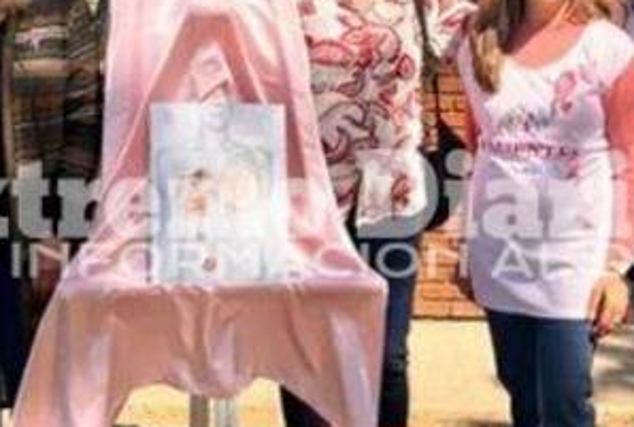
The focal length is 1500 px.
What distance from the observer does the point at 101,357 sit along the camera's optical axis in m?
3.27

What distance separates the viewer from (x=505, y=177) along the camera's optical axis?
3498 millimetres

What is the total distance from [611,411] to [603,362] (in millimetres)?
717

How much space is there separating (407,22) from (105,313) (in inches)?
43.2

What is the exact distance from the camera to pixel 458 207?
18.2 ft

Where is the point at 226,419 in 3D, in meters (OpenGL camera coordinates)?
(-0.22, -0.49, -3.58)

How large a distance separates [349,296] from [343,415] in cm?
28

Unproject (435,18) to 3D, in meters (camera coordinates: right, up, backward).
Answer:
(0.30, 0.50, -3.84)

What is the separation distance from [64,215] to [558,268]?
1.14 meters

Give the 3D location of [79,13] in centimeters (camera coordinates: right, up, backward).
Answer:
(-53, 45, -337)

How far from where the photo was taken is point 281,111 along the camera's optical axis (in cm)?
339

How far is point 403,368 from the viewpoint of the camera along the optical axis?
3934mm

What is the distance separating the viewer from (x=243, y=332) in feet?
11.1

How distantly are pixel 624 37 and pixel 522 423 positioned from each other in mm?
1040

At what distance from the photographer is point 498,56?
11.6 ft

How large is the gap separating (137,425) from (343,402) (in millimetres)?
1902

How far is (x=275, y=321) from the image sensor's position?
11.1ft

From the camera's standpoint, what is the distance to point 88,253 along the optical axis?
3271 mm
